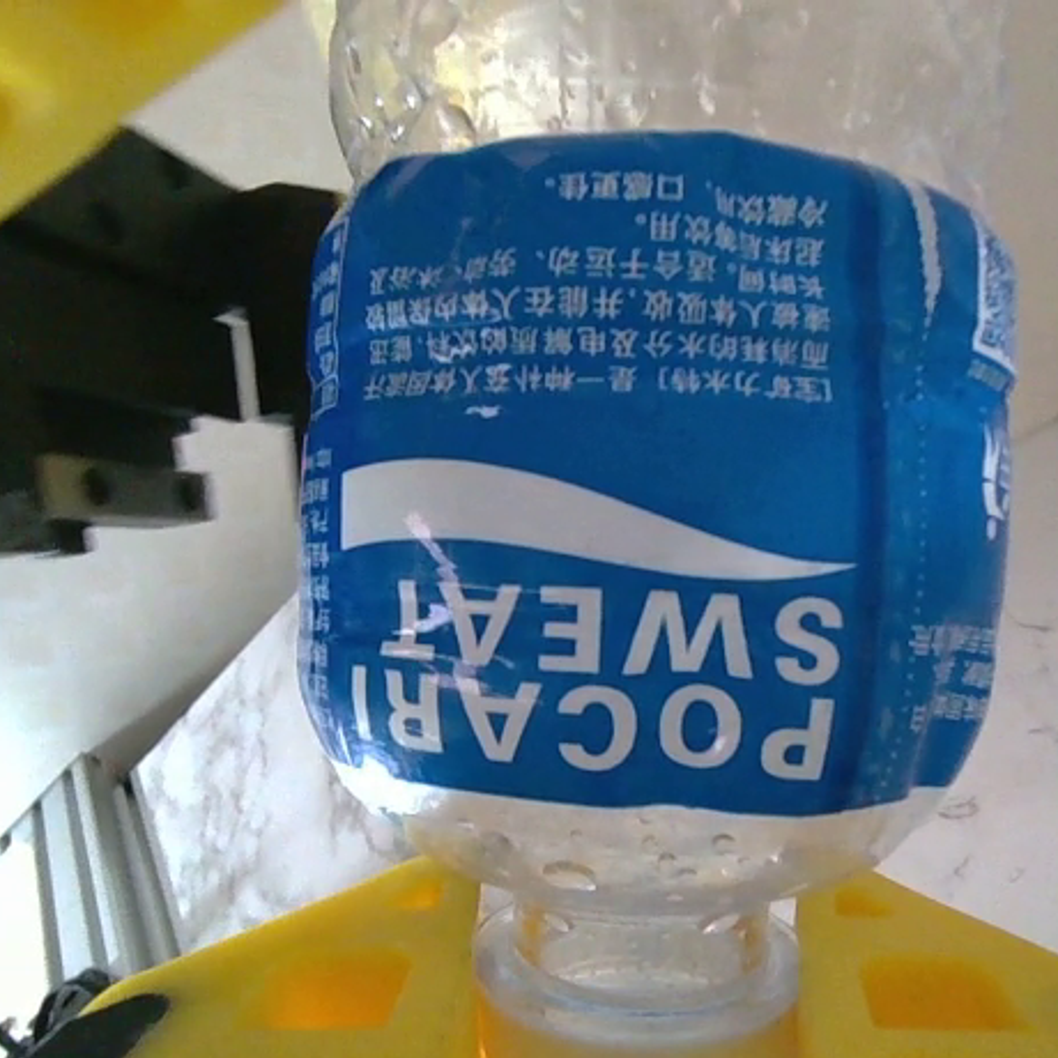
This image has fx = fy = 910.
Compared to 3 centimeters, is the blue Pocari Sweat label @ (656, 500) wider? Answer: yes
